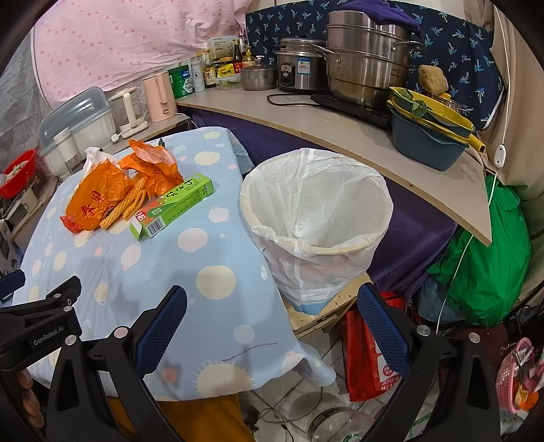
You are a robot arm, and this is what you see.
Query: Is pixel (x=122, y=303) less than 93 millimeters out from the lens?
Result: no
Query: Need to know the nearer one: pixel (x=187, y=379) or pixel (x=394, y=328). Tell me briefly.
Result: Pixel (x=394, y=328), I think.
Query: What is the depth value of pixel (x=122, y=369), in millimeters? Tell me briefly.
Result: Close to 44 millimeters.
Query: Which one's nearer, pixel (x=175, y=234) or pixel (x=414, y=166)? Tell me briefly.
Result: Pixel (x=175, y=234) is closer to the camera.
Query: How far are pixel (x=175, y=234) and pixel (x=394, y=328) from each other, in millimeters? Tell me briefly.
Result: That's roughly 317 millimeters.
Query: distance camera pixel (x=323, y=329)
Report lengths in millimeters. Tell me briefly.
Result: About 846 millimeters.
